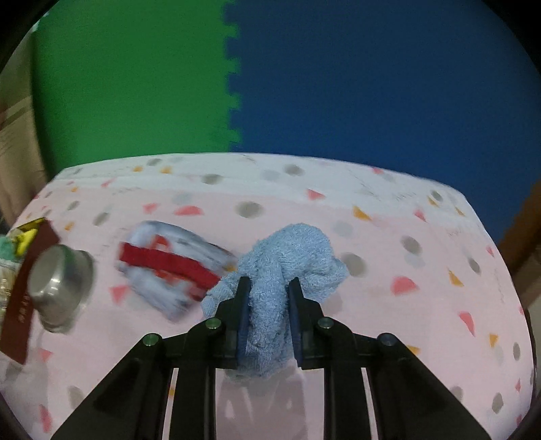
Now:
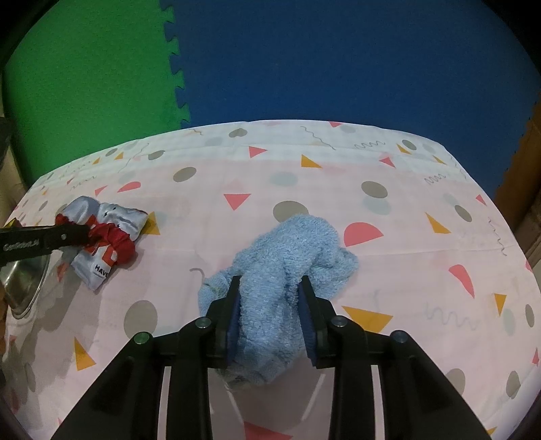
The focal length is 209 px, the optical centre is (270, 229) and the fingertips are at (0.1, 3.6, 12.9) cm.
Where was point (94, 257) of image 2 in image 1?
[175, 290]
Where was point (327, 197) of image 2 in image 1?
[376, 250]
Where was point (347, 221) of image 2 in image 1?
[392, 274]
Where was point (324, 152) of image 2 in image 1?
[371, 202]
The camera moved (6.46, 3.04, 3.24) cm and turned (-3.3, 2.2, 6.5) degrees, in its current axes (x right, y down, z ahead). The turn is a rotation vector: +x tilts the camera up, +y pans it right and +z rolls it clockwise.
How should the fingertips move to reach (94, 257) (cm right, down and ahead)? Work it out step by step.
Same point in image 1: (175, 290)
Lens distortion: too large to triangulate
Depth ≈ 13.2 cm
Right of the camera ≈ -15.2 cm
Down from the camera ≈ 2.5 cm
From the fingertips = (right, down, depth) − fingertips = (-15.2, 2.5, 13.2) − (0.1, 3.6, 12.9) = (-15.3, -1.1, 0.3) cm
Is that point where the fingertips would close? no
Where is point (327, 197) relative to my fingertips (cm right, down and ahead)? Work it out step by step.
Same point in image 1: (376, 250)
Lens distortion: too large to triangulate
Depth ≈ 19.9 cm
Right of the camera ≈ 5.7 cm
Down from the camera ≈ -3.1 cm
From the fingertips = (right, down, depth) − fingertips = (5.7, -3.1, 19.9) − (0.1, 3.6, 12.9) = (5.6, -6.7, 7.0) cm
Is that point where the fingertips would close? no
